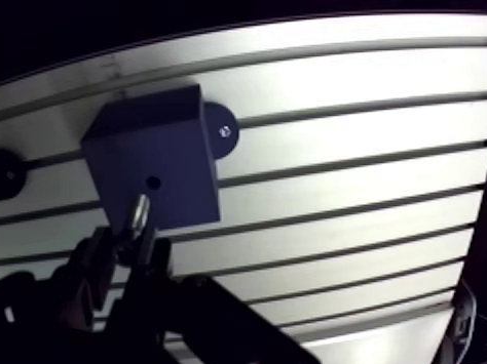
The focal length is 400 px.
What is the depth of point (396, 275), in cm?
39.4
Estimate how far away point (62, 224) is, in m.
0.35
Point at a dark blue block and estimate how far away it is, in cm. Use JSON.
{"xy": [145, 140], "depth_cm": 23.0}
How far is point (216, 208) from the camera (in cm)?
25.6
